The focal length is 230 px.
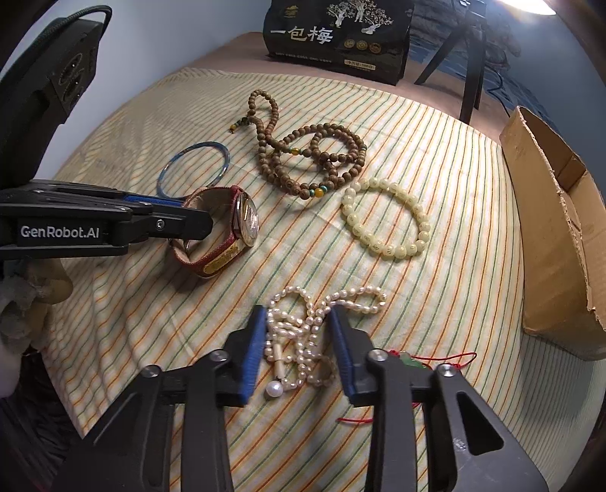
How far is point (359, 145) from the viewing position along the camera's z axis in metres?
0.173

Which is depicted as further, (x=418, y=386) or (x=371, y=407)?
(x=371, y=407)

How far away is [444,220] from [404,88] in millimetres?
247

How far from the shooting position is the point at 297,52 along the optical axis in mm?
271

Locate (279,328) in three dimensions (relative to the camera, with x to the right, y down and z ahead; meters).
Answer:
(-0.010, 0.040, 0.118)

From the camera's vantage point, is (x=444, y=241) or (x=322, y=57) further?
(x=322, y=57)

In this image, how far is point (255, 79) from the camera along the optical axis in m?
0.255

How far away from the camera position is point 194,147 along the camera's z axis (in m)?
0.191

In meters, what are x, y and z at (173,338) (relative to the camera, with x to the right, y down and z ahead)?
(-0.074, 0.051, 0.117)

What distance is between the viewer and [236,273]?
13.3cm

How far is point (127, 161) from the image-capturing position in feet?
0.647

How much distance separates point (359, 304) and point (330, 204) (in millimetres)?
68

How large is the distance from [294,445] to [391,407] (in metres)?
0.071

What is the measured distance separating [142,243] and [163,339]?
7.6 centimetres

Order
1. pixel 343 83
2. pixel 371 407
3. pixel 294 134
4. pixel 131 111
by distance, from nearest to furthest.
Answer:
pixel 371 407, pixel 294 134, pixel 343 83, pixel 131 111

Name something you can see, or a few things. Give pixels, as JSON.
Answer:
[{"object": "pearl necklace", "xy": [303, 332]}]

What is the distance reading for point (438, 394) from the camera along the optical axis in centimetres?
5.7

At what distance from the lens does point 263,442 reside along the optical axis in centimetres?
9.0
